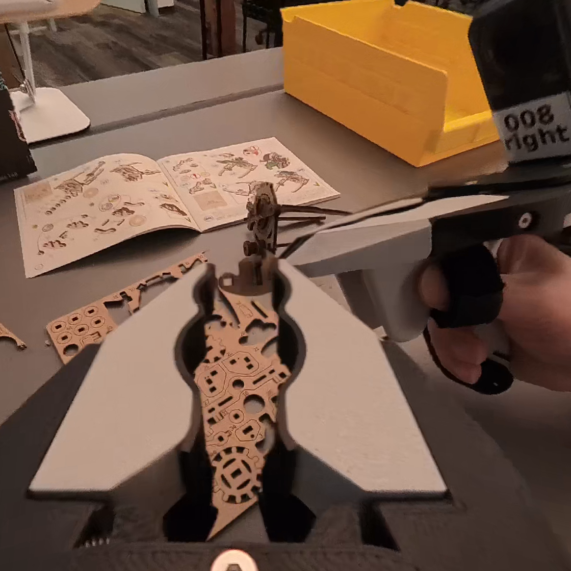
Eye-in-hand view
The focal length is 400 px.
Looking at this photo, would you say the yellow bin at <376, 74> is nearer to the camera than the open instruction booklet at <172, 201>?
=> No
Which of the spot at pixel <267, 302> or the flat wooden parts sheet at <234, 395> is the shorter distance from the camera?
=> That's the flat wooden parts sheet at <234, 395>.
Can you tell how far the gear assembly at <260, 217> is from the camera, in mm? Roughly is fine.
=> I'd say 171 mm.
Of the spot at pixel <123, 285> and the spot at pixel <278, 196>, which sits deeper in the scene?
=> The spot at pixel <278, 196>, by depth.
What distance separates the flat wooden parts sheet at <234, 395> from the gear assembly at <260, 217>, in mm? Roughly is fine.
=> About 123 mm.
